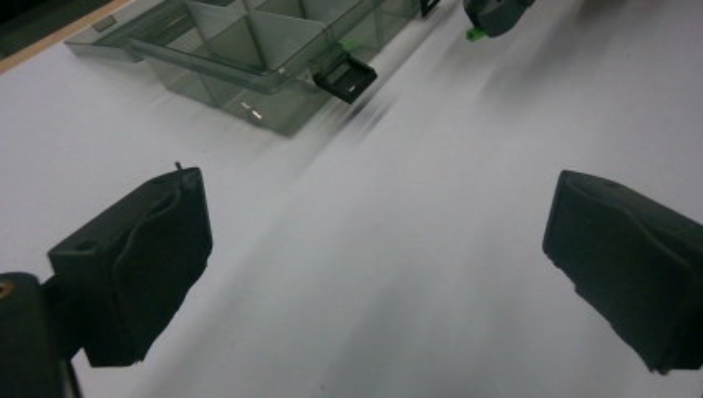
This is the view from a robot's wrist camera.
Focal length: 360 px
Query: Are the camera and pixel (312, 101) separated by more than 0.1 metres? (Y/N)
Result: Y.
Query: Depth-wise, which is further back, pixel (486, 148) or pixel (503, 82)?
Result: Pixel (503, 82).
Query: Give me the range from the camera to pixel (519, 208). Round it.
Result: 0.15 metres.
Query: how far is pixel (335, 315) from pixel (184, 330) in real life
Round it.
Result: 0.06 metres.
Query: I want to know how far pixel (335, 315) is from the camera. Round it.
Result: 0.14 metres.
Query: Camera-to-pixel (184, 330) range? Round it.
Result: 0.14 metres.
